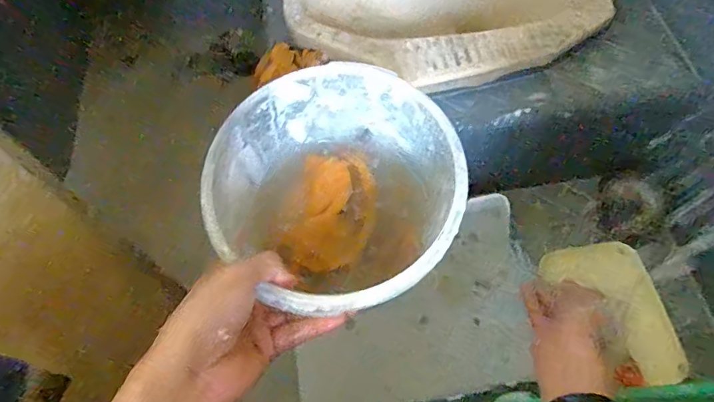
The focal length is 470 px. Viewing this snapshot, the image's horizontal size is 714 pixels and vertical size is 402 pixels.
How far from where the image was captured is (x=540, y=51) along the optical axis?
65.7cm

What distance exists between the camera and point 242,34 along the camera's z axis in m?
1.048

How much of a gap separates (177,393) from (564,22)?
67.4 cm

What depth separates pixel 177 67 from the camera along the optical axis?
1.001 metres

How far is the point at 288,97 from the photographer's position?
1.400 ft

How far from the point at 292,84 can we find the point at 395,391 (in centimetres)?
46.5

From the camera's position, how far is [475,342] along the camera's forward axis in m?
0.677

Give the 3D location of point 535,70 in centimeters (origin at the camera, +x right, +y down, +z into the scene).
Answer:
(25.3, -18.4, 65.7)

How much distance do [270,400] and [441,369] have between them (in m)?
0.243

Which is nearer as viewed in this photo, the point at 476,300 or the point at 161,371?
the point at 161,371

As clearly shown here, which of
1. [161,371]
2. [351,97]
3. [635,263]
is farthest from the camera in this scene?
[635,263]

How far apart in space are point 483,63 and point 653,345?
0.438m

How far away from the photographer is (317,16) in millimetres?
807

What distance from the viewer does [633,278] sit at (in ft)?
2.095

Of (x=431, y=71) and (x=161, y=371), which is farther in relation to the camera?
(x=431, y=71)

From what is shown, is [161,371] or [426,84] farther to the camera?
[426,84]

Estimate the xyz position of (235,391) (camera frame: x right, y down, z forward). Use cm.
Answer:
(-7.6, 11.9, 29.0)

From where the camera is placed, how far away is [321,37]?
27.87 inches

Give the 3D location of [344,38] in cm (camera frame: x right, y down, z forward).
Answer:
(-1.8, -24.3, 69.6)

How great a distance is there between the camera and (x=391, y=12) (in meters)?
0.841

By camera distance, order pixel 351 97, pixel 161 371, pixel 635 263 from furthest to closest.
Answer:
pixel 635 263, pixel 351 97, pixel 161 371

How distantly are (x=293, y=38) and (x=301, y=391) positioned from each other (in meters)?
0.535

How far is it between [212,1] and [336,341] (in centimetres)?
74.3
